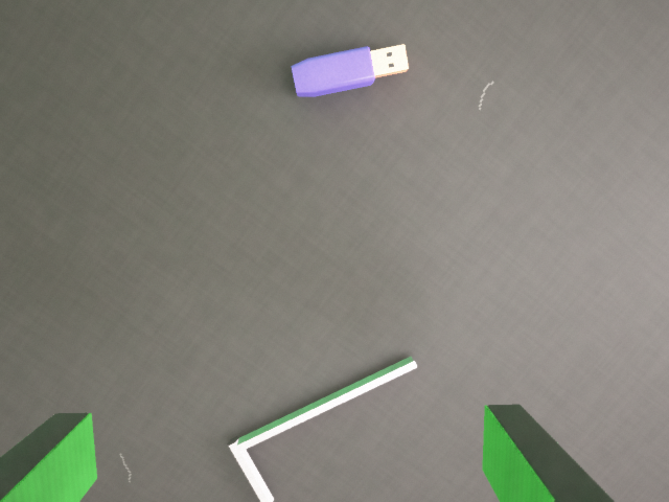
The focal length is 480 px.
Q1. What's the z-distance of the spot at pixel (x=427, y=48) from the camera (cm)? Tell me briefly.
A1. Roughly 17.0cm.

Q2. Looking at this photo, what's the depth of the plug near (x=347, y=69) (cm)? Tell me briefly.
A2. Maybe 16.0cm.

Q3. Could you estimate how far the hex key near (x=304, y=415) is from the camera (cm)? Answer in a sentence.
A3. I'd say 18.5cm.

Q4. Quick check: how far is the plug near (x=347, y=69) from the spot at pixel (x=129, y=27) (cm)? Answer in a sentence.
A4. It comes to 7.7cm.

